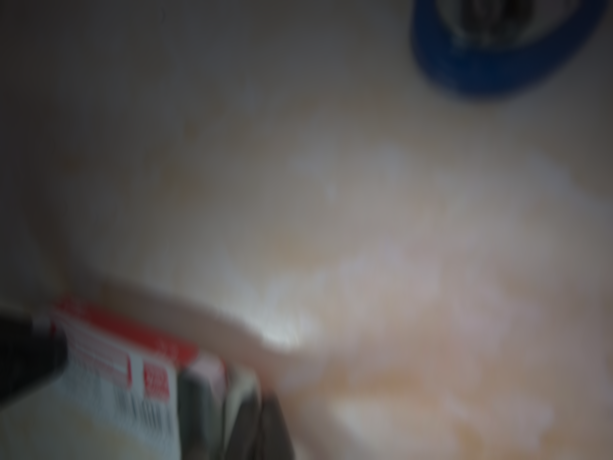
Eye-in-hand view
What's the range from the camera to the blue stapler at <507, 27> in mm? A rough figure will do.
About 75 millimeters

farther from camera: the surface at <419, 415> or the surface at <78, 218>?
The surface at <78, 218>

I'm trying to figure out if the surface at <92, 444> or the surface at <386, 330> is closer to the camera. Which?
The surface at <386, 330>

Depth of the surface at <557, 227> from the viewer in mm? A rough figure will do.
About 82 millimeters

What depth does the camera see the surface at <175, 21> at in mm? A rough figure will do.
About 106 millimeters

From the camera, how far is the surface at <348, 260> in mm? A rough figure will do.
About 94 millimeters

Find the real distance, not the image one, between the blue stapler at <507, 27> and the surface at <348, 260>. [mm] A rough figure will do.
About 60 millimeters

